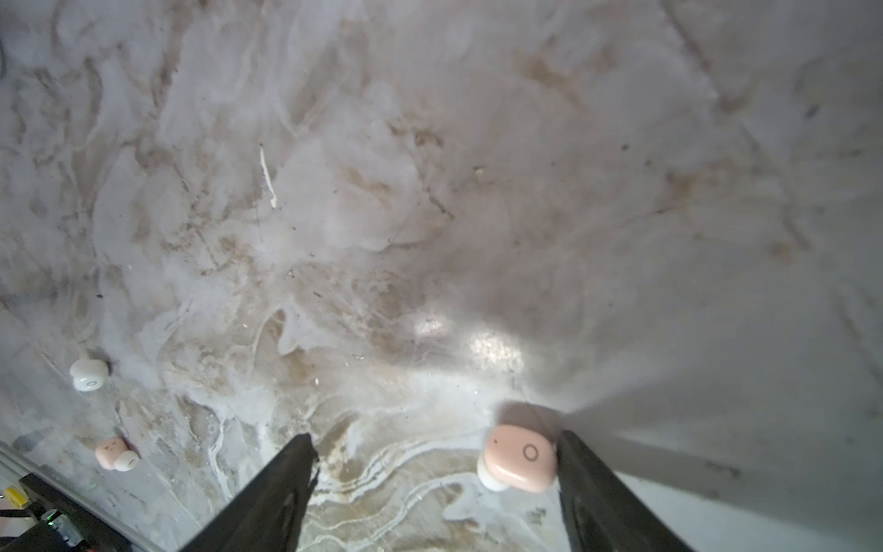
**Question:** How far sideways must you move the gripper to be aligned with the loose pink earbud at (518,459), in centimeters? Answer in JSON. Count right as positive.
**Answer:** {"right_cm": 2.6}

